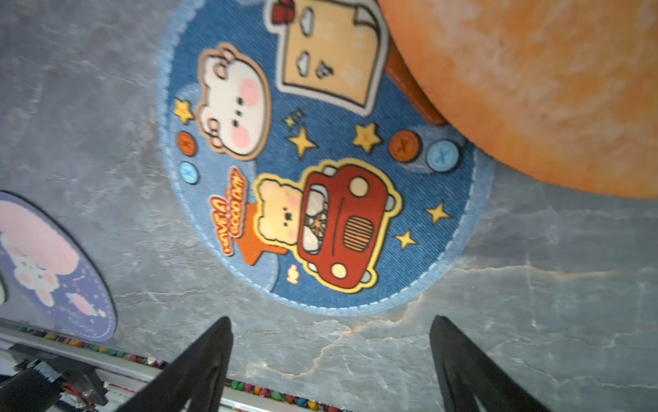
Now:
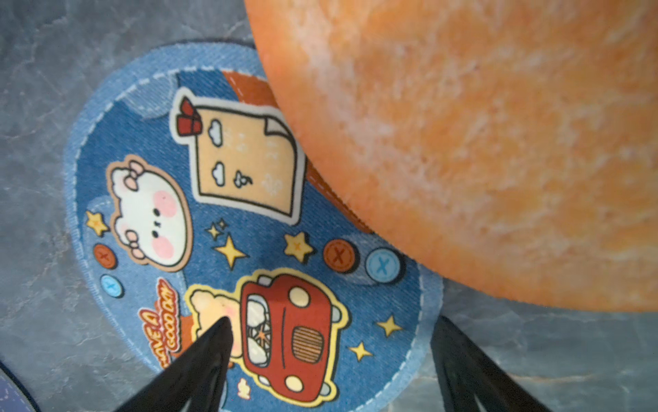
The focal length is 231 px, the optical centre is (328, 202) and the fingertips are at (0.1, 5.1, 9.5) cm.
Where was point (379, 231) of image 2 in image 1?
[447, 114]
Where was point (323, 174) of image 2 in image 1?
[404, 55]
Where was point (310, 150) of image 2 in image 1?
[396, 31]
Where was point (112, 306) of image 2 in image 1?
[186, 192]
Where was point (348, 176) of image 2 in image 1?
[427, 58]
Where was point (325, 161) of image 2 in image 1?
[408, 43]
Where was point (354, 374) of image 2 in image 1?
[395, 262]
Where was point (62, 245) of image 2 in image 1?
[146, 134]
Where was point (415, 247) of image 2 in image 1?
[477, 131]
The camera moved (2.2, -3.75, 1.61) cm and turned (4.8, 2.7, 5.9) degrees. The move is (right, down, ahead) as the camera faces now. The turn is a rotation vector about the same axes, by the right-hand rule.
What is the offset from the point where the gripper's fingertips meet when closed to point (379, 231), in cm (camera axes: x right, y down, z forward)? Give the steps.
Match in image 1: (447, 114)
Lens distortion: small, but non-square pixels can throw off triangulation
Depth ~ 7.9 cm
Right of the camera = (x - centre x) * depth / focal length = (379 - 328) * 7.9 / 231 = 1.7 cm
Down from the camera = (y - centre y) * depth / focal length = (231 - 202) * 7.9 / 231 = 1.0 cm
Offset = (right, down, depth) - fingertips = (1.7, 1.0, 7.9) - (0.1, 5.1, 9.5) = (1.6, -4.1, -1.6) cm
Would the fingertips close on that exact spot? no
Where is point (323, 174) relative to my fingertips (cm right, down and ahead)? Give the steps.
Match in image 1: (404, 55)
Lens distortion: small, but non-square pixels can throw off triangulation
Depth ~ 7.7 cm
Right of the camera = (x - centre x) * depth / focal length = (323 - 328) * 7.7 / 231 = -0.2 cm
Down from the camera = (y - centre y) * depth / focal length = (174 - 202) * 7.7 / 231 = -0.9 cm
Offset = (right, down, depth) - fingertips = (-0.2, -0.9, 7.7) - (0.1, 5.1, 9.5) = (-0.3, -6.0, -1.8) cm
Would the fingertips close on that exact spot? no
